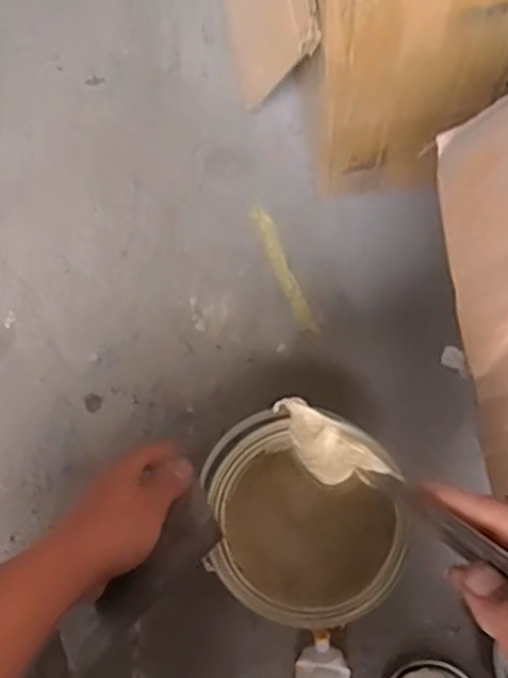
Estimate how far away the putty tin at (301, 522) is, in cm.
62.4
